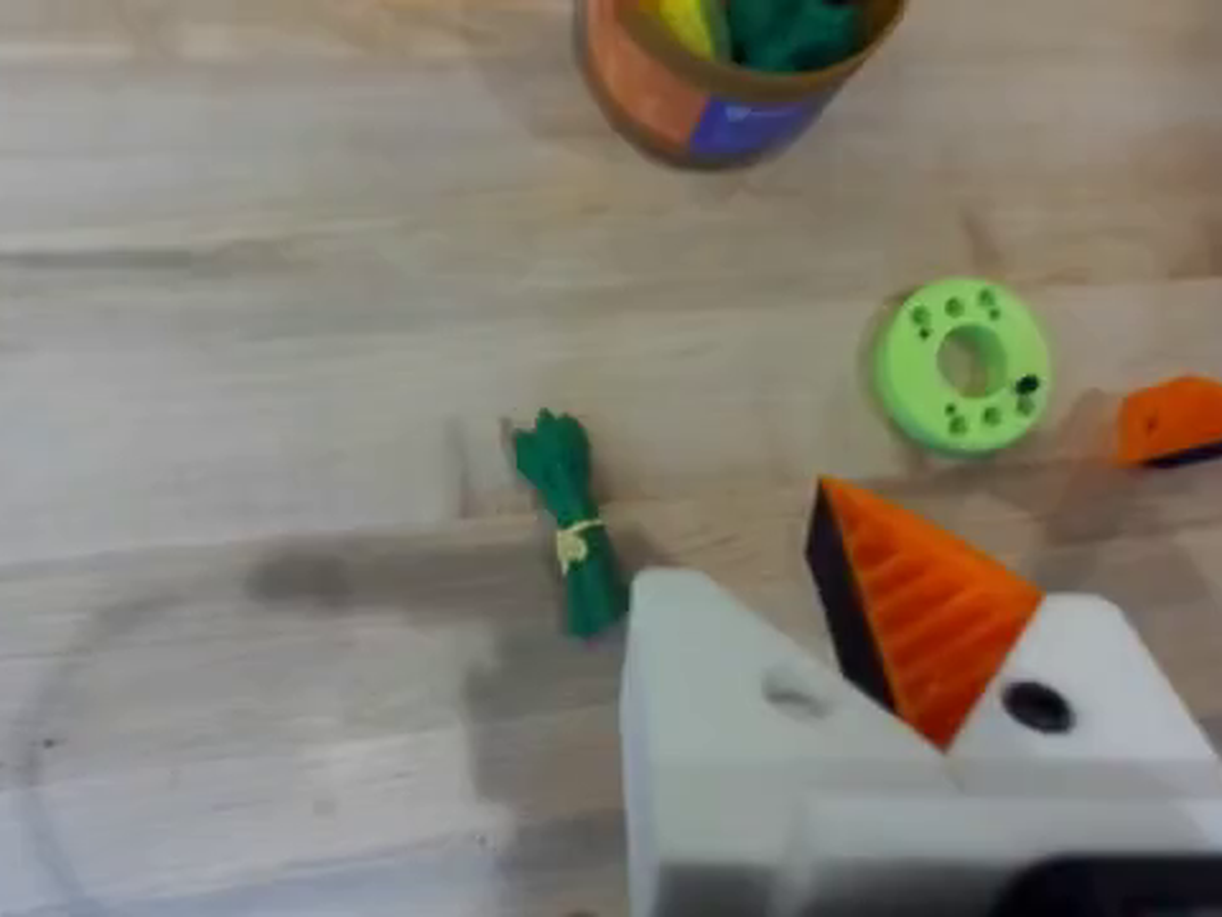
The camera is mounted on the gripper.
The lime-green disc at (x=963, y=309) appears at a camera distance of 468 mm.
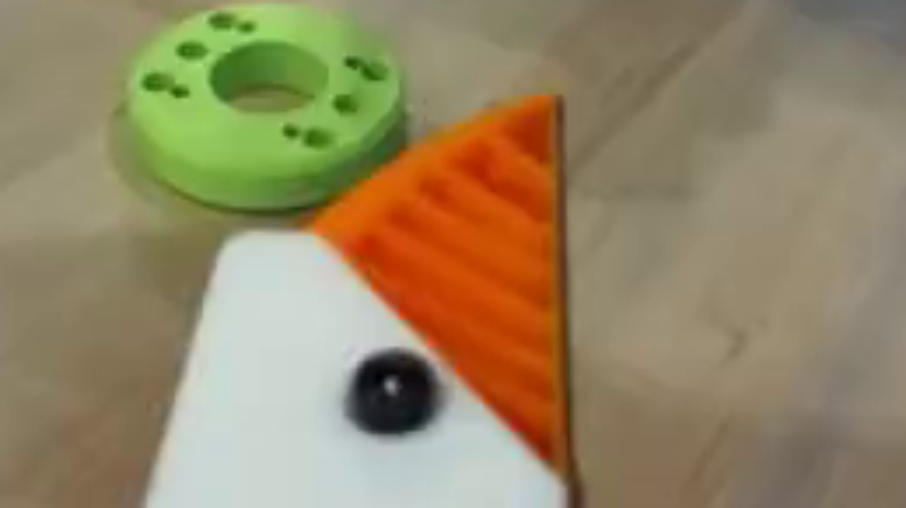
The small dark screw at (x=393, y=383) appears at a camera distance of 134 mm.
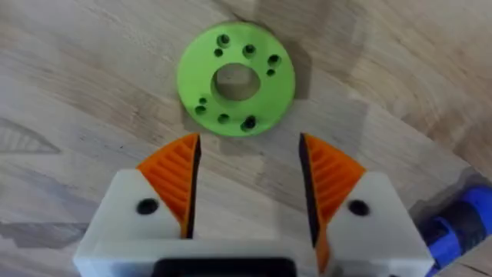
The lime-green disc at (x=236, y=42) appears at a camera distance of 196 mm.
